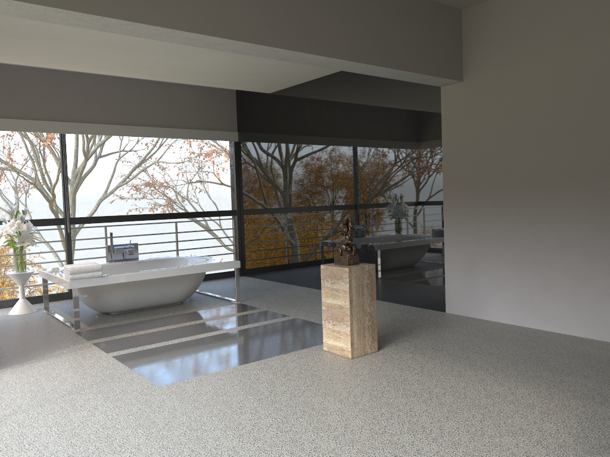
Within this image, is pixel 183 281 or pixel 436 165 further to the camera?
pixel 183 281

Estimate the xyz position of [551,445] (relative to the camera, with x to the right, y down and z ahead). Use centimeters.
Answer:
(119, 107, 255)

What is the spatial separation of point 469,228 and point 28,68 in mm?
5637

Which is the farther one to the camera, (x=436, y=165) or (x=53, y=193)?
(x=53, y=193)

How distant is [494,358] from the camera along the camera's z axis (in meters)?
3.90

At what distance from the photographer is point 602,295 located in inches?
167

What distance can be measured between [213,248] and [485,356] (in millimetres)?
7008

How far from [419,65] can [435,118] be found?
0.83m

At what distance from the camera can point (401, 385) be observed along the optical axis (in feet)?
11.2

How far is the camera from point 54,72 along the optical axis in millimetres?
6805

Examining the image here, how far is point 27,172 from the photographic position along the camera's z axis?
26.6 feet

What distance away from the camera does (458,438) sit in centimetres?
265

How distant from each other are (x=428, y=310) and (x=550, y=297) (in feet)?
4.35

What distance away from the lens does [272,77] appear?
6736mm

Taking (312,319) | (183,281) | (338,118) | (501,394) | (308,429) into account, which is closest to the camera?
(308,429)

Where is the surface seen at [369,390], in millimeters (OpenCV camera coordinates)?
(406, 1061, 3345)

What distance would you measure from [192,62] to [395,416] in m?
4.44

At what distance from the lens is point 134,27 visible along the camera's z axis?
3.23 meters

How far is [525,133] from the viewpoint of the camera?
15.3 ft

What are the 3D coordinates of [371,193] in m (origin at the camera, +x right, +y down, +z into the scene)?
(0.78, -0.35, 6.21)

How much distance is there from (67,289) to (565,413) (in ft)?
62.7

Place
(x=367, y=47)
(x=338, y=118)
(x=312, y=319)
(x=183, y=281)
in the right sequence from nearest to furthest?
(x=367, y=47)
(x=312, y=319)
(x=183, y=281)
(x=338, y=118)
